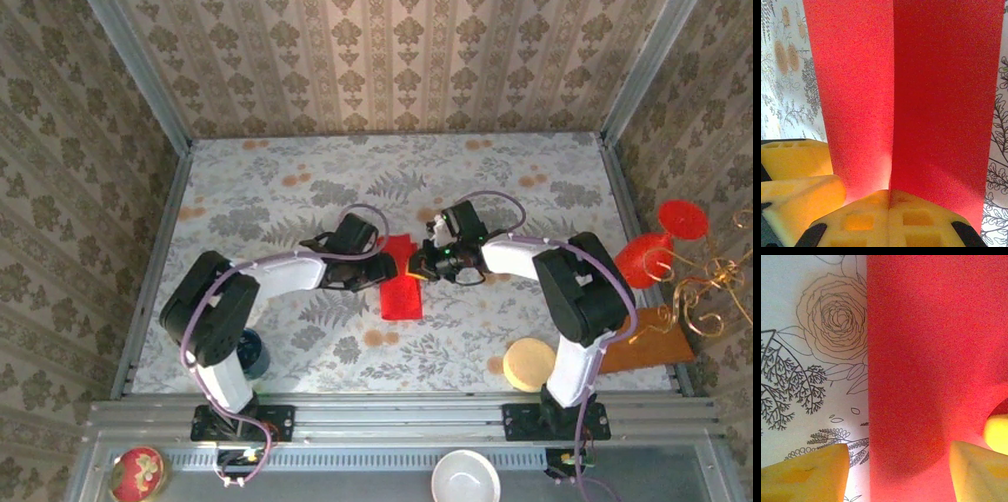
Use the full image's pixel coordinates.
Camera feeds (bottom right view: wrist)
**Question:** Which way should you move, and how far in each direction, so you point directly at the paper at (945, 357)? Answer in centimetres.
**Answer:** 2.4 to the right; 3.6 up

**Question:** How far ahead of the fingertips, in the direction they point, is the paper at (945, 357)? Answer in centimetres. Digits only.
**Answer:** 3.1

